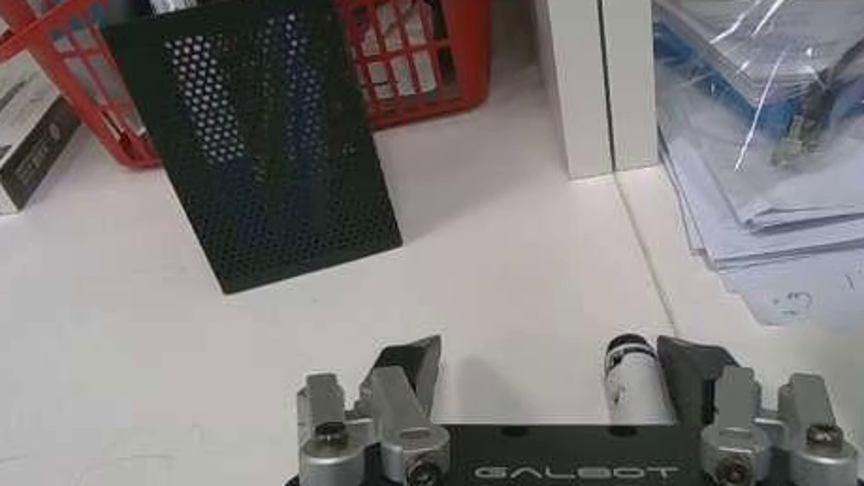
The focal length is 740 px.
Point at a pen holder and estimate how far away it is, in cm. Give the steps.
Pixel: (241, 81)
Opposite edges: (157, 145), (357, 83)
Apparent span = sqrt((357 - 157)^2 + (145 - 83)^2) = 209 px
Physical span: about 7.0 cm
Distance = focal length * physical span / apparent span = 740 * 7.0 / 209 = 24.8 cm
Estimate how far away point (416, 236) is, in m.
0.299
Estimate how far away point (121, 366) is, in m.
0.260
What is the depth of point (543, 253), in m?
0.278
